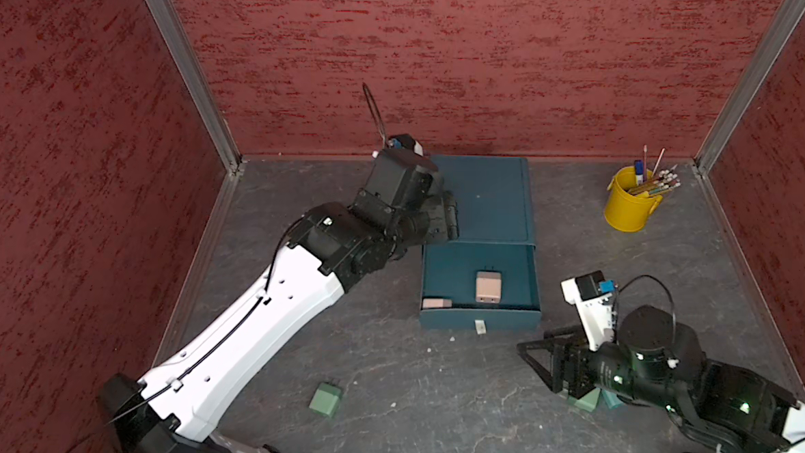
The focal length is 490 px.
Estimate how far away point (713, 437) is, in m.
0.49
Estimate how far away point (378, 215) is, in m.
0.53
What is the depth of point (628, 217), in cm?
108.6
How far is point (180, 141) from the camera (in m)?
1.05
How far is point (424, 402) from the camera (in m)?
0.86
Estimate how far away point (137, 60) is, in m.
0.90
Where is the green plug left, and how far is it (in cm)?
(326, 400), 84.2 cm
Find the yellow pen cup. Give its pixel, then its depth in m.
(626, 211), 1.059 m
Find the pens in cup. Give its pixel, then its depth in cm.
(656, 180), 97.2 cm
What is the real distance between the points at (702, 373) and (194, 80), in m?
1.07
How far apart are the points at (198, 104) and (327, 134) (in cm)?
28.8
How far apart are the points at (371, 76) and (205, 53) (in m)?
0.35
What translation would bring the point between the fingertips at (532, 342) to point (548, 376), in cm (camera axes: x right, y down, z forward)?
0.9, 2.5, -6.3
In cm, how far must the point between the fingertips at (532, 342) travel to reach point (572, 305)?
10.2
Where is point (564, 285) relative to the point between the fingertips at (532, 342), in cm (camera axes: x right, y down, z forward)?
3.1, -8.8, -5.6
